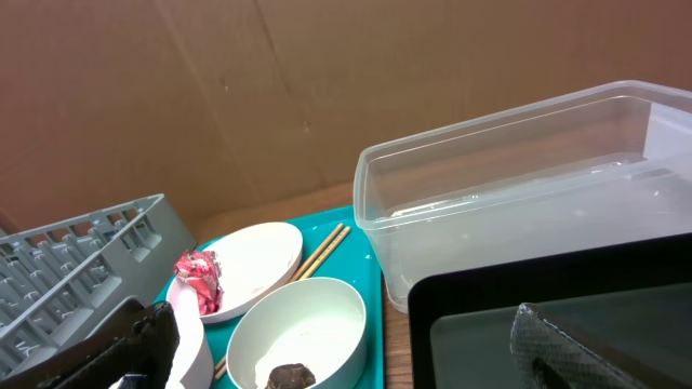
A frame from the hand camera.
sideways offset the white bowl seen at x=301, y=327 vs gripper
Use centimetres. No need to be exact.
Left 4 cm.
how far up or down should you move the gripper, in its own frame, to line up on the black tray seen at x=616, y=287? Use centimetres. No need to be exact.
Down 11 cm.
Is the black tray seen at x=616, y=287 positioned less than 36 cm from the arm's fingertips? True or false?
True.
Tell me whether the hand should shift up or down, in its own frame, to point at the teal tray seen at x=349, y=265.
Down.
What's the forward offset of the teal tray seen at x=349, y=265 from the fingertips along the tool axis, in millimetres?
~278 mm.
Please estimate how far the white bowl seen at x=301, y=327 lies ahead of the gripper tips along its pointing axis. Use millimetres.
~182 mm.
